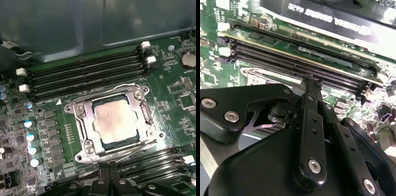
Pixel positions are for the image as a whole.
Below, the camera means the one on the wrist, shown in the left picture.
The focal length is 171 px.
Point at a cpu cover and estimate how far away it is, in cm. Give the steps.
Location: (84, 128)
Edges: (103, 91), (122, 156)
Apparent size = √((122 − 103)² + (156 − 91)²) = 68 px
Physical size ≈ 7.5 cm
Depth = focal length × physical size / apparent size = 171 × 7.5 / 68 = 18.9 cm
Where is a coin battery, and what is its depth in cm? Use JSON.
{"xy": [188, 58], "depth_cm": 21.0}
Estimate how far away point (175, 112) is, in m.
0.20
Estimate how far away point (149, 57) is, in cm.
19.5
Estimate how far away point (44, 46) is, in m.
0.18
